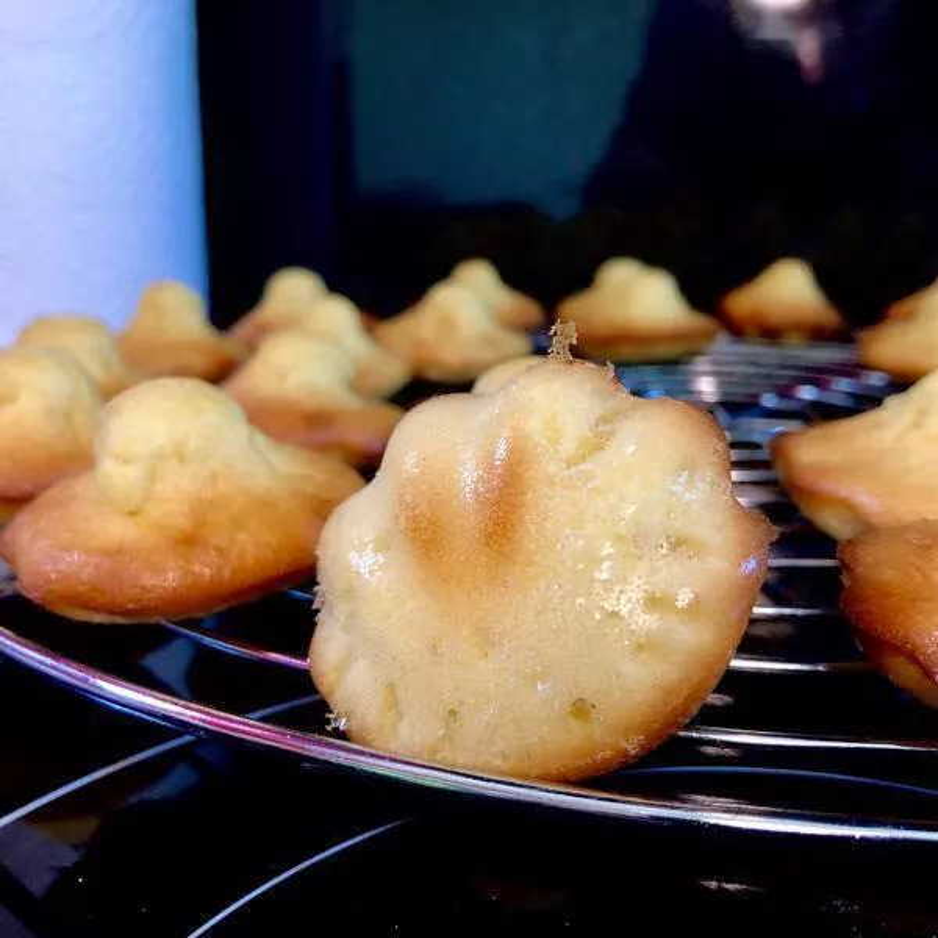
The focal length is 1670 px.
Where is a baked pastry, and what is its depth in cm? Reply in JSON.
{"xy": [535, 577], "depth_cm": 22.8}
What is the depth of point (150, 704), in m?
0.228
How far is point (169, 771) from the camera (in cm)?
26.4
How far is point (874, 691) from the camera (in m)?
0.277
